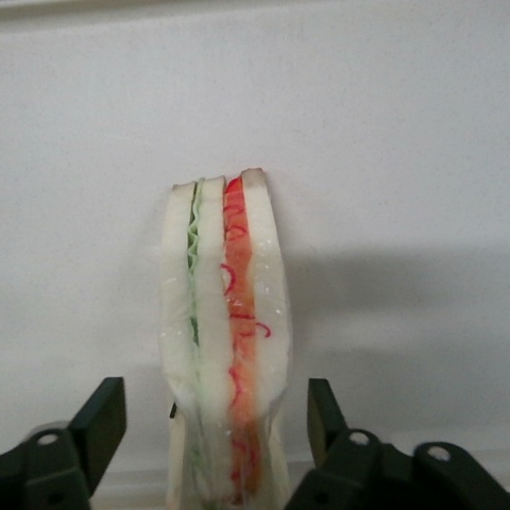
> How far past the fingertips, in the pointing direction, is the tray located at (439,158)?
approx. 5.6cm
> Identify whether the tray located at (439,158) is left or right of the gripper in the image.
right
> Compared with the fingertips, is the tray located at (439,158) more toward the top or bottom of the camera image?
top
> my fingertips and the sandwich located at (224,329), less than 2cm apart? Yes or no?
no
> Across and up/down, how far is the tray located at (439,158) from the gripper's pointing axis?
right by 10.7cm / up by 9.5cm
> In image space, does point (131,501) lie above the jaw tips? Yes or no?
no
